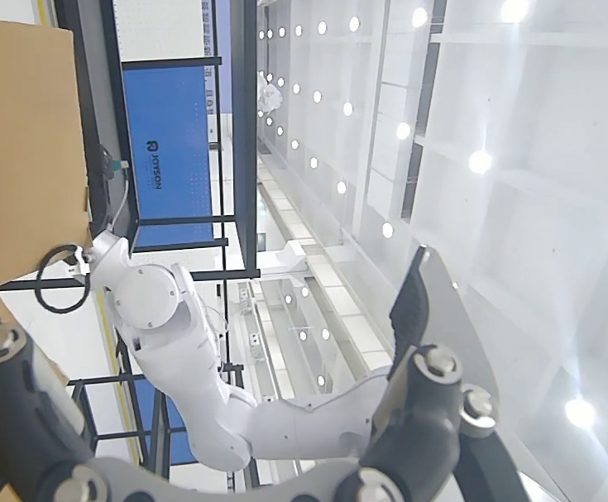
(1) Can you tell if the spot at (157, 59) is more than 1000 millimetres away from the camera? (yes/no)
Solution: Yes.
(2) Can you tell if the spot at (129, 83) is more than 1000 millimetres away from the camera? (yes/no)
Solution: Yes.
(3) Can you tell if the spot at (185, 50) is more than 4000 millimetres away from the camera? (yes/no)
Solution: No.
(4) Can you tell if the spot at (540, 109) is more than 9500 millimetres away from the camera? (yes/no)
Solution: No.
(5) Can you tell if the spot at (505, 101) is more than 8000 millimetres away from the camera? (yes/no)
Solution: No.
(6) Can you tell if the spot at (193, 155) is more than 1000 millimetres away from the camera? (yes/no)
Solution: Yes.
